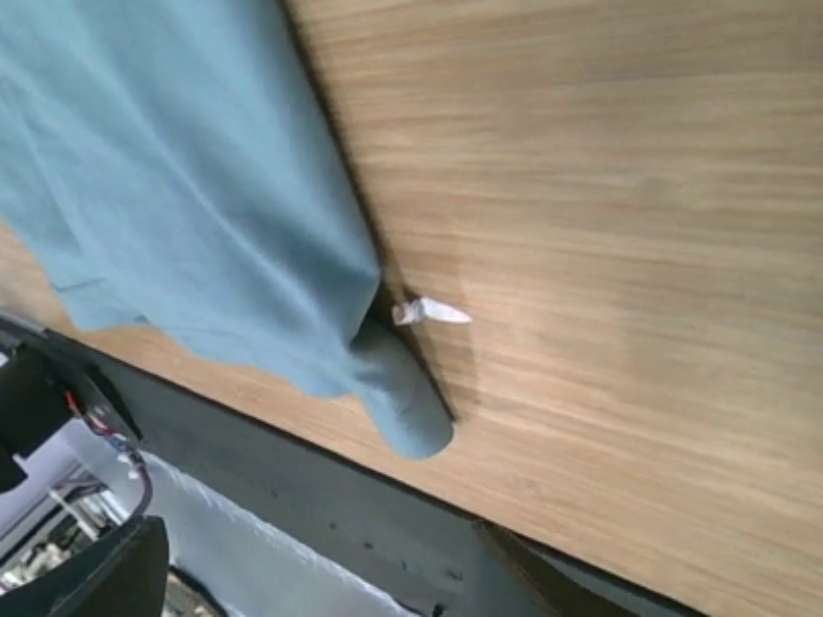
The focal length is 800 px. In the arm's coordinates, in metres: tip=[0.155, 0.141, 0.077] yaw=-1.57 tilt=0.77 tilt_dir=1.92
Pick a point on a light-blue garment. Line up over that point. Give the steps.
Light-blue garment: at (115, 88)
Spot straight below the gripper: (526, 303)
Gap right in the image ≈ -0.115 m
Gap up in the image ≈ 0.000 m
Image right, in the arm's axes = (cos(yaw), sin(yaw)) = (cos(-1.57), sin(-1.57)) = (0.001, -1.000)
Image up, in the arm's axes = (-sin(yaw), cos(yaw)) = (1.000, 0.001)
Move = gap right * image right + gap up * image up = -0.115 * (0.001, -1.000) + 0.000 * (1.000, 0.001) = (0.000, 0.115) m
Target = tip + move = (0.155, 0.141) + (0.000, 0.115) = (0.155, 0.256) m
Distance to move = sqrt(0.000^2 + 0.115^2) = 0.115 m
Lined up before moving (within 0.02 m)? 0.115 >= 0.02, so no
